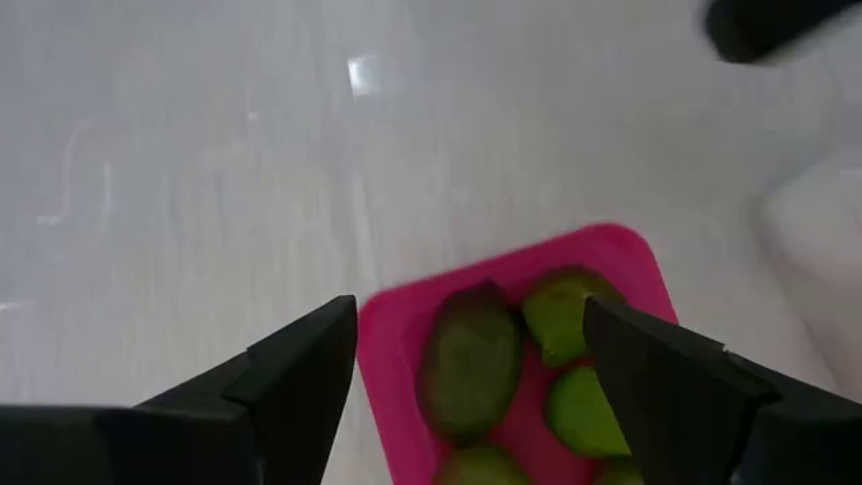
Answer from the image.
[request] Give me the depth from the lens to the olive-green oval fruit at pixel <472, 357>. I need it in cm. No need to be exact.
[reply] About 19 cm
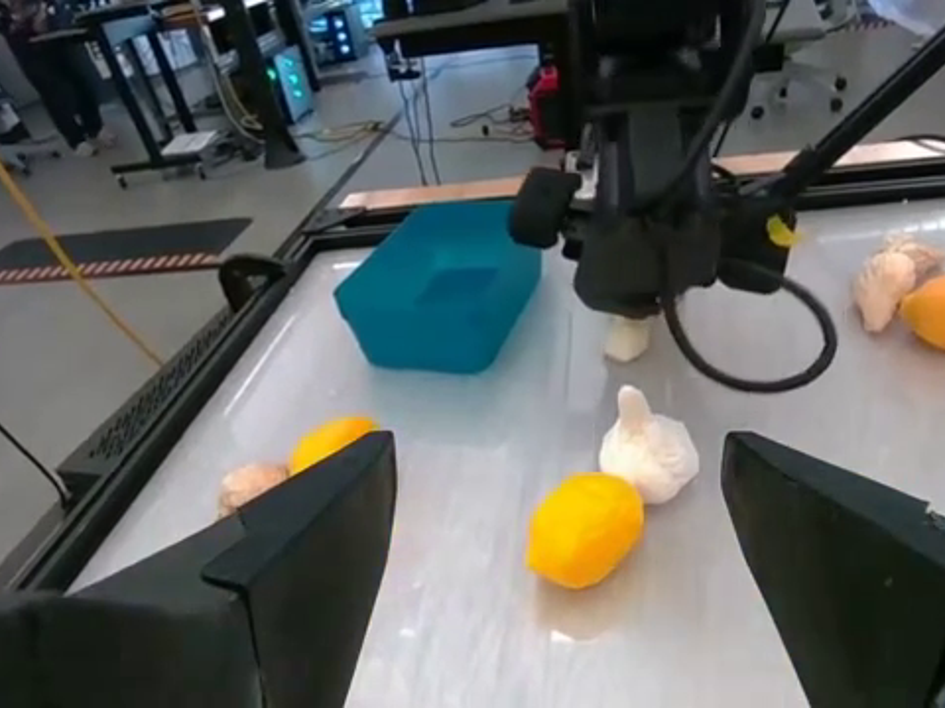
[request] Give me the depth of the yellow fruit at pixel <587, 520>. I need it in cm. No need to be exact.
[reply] About 31 cm
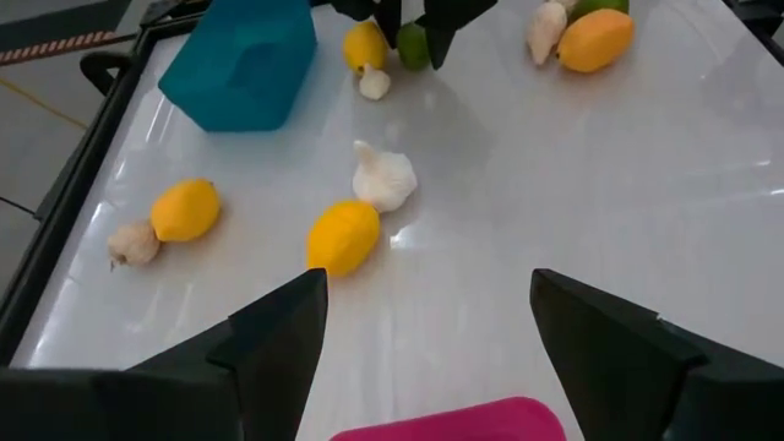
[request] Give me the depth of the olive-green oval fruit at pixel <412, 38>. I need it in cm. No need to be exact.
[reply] About 43 cm
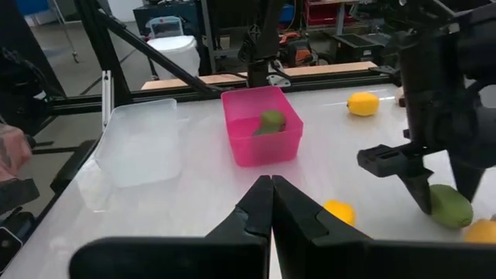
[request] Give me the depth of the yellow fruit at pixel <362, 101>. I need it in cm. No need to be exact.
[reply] About 52 cm
